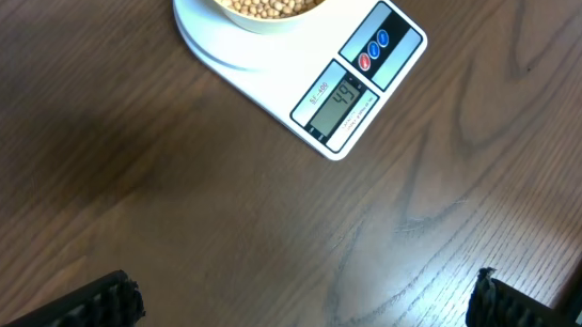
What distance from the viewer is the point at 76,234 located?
12.17 inches

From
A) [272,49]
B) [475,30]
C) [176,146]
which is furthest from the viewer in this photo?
[475,30]

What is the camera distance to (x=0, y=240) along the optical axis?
1.007ft

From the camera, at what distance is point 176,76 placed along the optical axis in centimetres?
32.9

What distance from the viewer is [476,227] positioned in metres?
0.32

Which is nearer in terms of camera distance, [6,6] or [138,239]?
[138,239]

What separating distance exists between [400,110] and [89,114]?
288mm

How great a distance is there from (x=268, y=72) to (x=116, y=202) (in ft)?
0.58

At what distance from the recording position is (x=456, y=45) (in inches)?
13.37

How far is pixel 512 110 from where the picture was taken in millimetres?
333

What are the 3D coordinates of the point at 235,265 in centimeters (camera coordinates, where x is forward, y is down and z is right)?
(30.8, 9.1, -4.9)

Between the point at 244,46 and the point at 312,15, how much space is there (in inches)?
2.44

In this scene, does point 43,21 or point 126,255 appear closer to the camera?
point 126,255

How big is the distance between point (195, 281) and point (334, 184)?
0.495ft

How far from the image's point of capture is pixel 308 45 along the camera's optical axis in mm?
308

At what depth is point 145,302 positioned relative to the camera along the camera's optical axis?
0.30 meters

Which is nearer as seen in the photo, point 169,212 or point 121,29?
point 169,212

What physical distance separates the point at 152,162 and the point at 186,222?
0.205ft

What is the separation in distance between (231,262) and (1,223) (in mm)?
201

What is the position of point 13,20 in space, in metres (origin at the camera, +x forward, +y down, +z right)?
(0.333, -0.130, -0.254)

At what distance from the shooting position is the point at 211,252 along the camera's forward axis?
0.31m

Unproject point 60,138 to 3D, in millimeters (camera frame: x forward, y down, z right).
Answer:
(320, -22, -206)

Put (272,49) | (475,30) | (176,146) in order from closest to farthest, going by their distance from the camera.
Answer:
1. (272,49)
2. (176,146)
3. (475,30)
